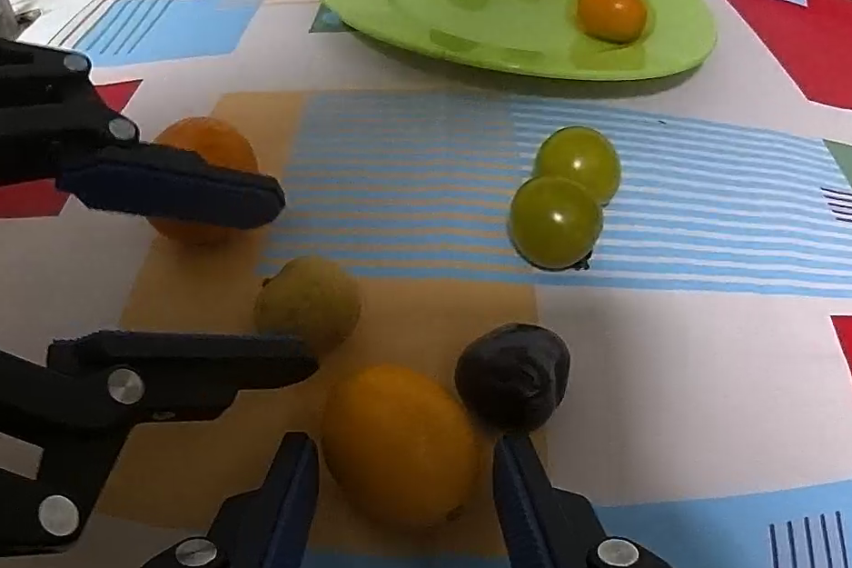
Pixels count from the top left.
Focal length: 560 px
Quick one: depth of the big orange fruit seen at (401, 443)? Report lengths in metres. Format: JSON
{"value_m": 0.107}
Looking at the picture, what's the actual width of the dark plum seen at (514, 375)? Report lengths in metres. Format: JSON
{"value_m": 0.026}
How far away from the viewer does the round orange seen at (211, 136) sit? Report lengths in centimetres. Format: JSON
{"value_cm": 15.9}
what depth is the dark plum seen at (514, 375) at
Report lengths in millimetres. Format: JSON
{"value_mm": 124}
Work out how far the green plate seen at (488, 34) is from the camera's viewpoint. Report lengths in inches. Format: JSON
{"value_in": 9.8}
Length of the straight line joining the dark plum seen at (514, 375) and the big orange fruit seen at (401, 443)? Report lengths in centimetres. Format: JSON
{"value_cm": 3.2}
